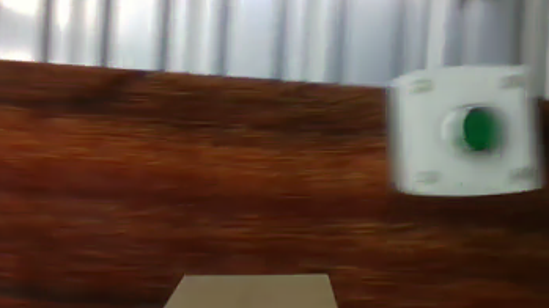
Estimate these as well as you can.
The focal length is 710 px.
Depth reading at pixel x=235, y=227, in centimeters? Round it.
48cm

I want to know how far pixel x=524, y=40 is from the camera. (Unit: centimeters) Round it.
48cm

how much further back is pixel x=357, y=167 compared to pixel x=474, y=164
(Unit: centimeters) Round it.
7cm

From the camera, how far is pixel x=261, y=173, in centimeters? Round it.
48cm

